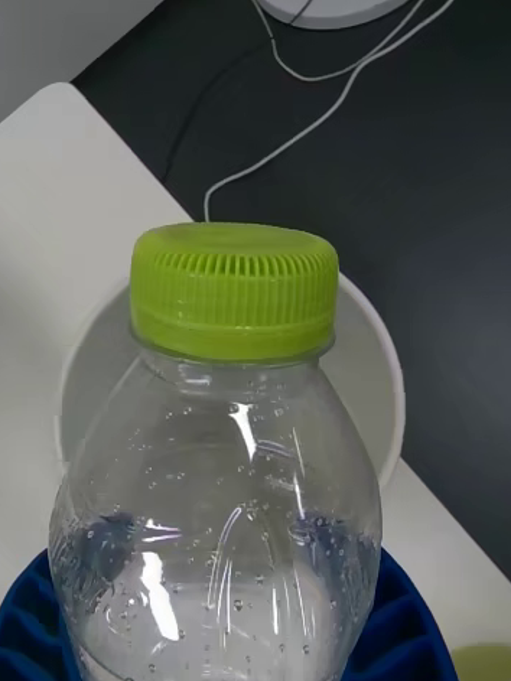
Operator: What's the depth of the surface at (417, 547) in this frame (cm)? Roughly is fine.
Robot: 49 cm
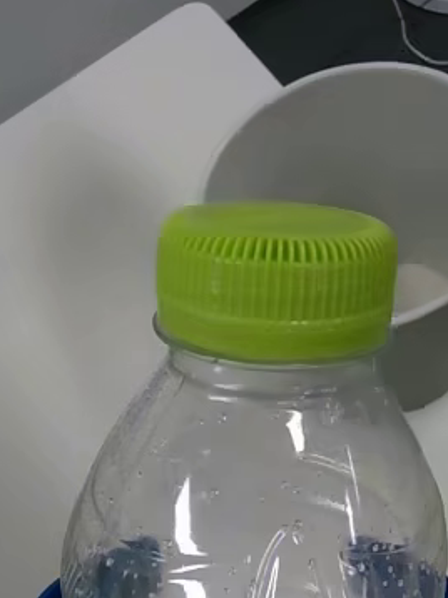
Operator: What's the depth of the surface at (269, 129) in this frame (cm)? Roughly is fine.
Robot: 49 cm
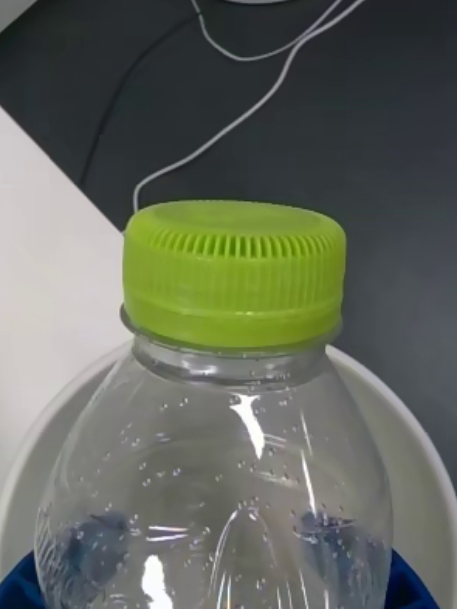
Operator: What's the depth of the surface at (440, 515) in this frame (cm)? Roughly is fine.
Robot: 25 cm
